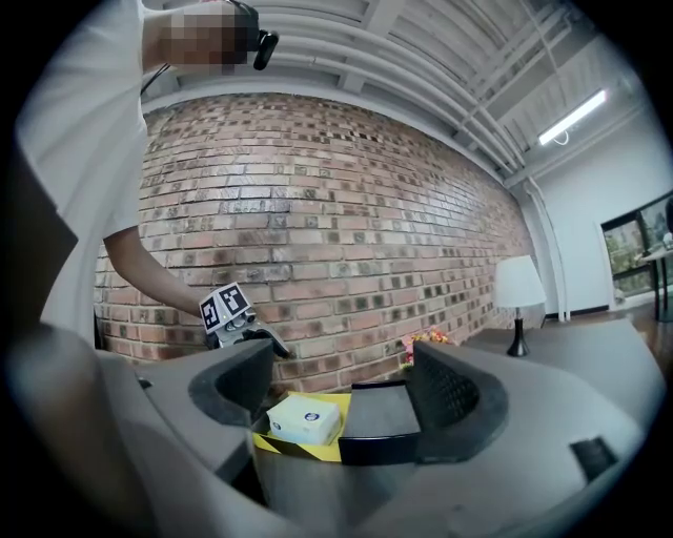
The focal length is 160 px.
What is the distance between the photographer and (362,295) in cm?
54.1

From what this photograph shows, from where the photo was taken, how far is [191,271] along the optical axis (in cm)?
39.1

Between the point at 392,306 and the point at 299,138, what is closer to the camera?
the point at 392,306

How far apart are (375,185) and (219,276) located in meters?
0.73

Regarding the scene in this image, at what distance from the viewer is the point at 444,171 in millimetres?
969

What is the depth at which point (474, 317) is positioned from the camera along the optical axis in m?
0.71

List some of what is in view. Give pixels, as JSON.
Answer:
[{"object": "pack", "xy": [305, 417]}]

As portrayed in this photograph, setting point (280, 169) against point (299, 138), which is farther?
point (299, 138)

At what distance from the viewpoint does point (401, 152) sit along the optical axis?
2.756 ft

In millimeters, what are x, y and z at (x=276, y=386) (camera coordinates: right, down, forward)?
(-187, 365, 394)

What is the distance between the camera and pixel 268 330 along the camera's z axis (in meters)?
0.33

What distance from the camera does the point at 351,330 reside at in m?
0.50

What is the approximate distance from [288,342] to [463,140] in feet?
9.18

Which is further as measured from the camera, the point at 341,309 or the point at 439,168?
the point at 439,168

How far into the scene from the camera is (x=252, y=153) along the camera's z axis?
540mm

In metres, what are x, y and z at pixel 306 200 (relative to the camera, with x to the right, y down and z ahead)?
(-0.117, -0.245, 0.561)

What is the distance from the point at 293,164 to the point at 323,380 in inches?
32.04

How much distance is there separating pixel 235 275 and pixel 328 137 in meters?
0.79
